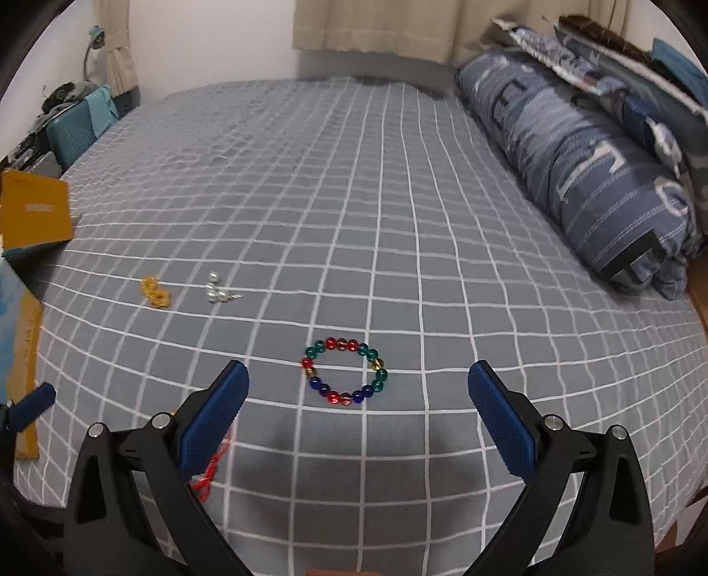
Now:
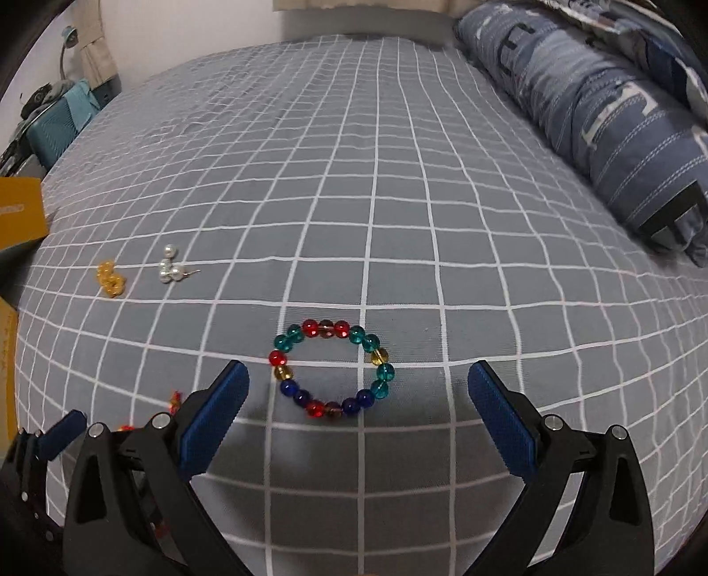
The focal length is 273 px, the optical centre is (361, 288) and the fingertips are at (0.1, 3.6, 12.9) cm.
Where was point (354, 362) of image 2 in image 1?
[360, 368]
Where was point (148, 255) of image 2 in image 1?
[193, 277]
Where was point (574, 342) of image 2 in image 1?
[522, 362]
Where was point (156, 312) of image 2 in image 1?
[205, 324]
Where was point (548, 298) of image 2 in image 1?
[503, 329]
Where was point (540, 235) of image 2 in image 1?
[503, 282]
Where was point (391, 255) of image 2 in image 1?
[388, 295]
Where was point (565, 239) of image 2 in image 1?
[525, 284]
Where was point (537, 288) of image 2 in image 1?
[495, 322]
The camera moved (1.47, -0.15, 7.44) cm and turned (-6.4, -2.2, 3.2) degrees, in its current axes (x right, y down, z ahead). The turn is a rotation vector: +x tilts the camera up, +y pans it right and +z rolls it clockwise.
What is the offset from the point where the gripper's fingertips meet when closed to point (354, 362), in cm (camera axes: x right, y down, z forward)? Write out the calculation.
Same point in image 1: (360, 368)
Lens distortion: small
Without the rotation = (360, 368) rotated by (6.4, 2.2, -3.2) degrees = (374, 336)
Parallax in y = 336 - 362 = -26 px
Pixels from centre = 336 - 288 = 48 px
Depth = (focal length * move down - pixels from centre * move ahead) / parallax = (273 * (-0.15) - 48 * 7.44) / (-26) = (-40.95 - 357.12) / (-26) = -398.07 / (-26) = 15.3 cm
Right of the camera: about -0.4 cm
Down from the camera: about 4.3 cm
Offset = (right, down, depth) - fingertips = (-0.4, 4.3, 15.3) - (0.1, 3.6, 12.9) = (-0.5, 0.7, 2.4) cm
Between the fingers? no
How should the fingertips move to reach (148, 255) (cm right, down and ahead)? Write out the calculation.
Same point in image 1: (193, 277)
Lens distortion: too large to triangulate
Depth: about 19.0 cm
Right of the camera: about -19.2 cm
Down from the camera: about -2.9 cm
Offset = (right, down, depth) - fingertips = (-19.2, -2.9, 19.0) - (0.1, 3.6, 12.9) = (-19.3, -6.5, 6.1) cm
Between the fingers? no
